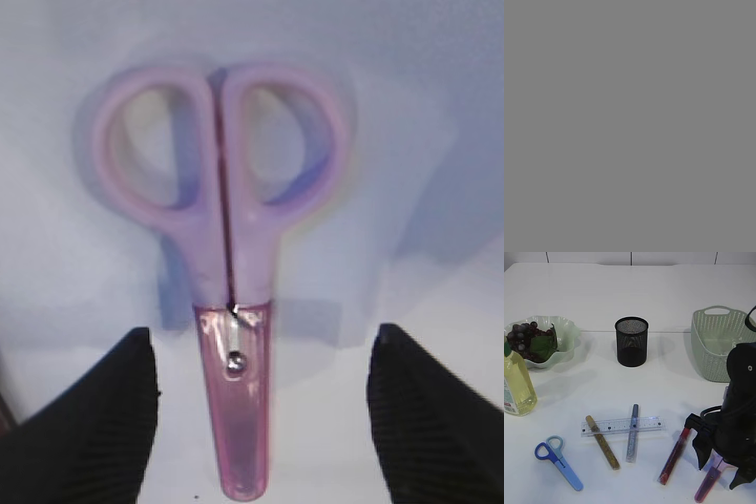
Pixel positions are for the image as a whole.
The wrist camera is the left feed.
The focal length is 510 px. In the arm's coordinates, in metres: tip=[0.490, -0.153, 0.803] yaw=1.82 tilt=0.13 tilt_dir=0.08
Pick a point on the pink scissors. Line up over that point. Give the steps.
Pink scissors: pixel (230, 316)
Going straight down, the gripper lands at: (260, 323)
Gap right in the image ≈ -0.008 m
Gap up in the image ≈ 0.002 m
Image right, in the arm's axes = (cos(yaw), sin(yaw)) = (cos(1.82), sin(1.82)) = (-0.247, 0.969)
Image up, in the arm's axes = (-sin(yaw), cos(yaw)) = (-0.969, -0.247)
Move = gap right × image right + gap up × image up = -0.008 × (-0.247, 0.969) + 0.002 × (-0.969, -0.247) = (0.000, -0.008) m
New position = tip + move = (0.490, -0.153) + (0.000, -0.008) = (0.490, -0.161) m
Distance to move = √(0.000² + (-0.008)²) = 0.008 m
Lined up already (within 0.02 m)? 0.008 < 0.02, so yes
